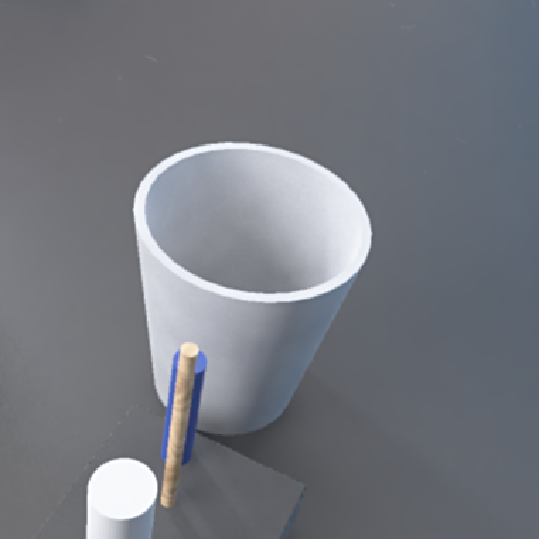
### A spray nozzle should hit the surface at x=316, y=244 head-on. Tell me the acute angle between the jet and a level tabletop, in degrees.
8 deg.

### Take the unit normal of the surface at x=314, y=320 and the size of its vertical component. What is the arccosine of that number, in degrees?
82 deg.

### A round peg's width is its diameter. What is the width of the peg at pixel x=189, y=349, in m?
0.004 metres.

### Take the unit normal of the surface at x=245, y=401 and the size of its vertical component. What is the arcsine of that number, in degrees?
8 deg.

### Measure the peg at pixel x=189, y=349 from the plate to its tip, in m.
0.069 metres.

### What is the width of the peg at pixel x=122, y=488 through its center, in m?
0.016 metres.

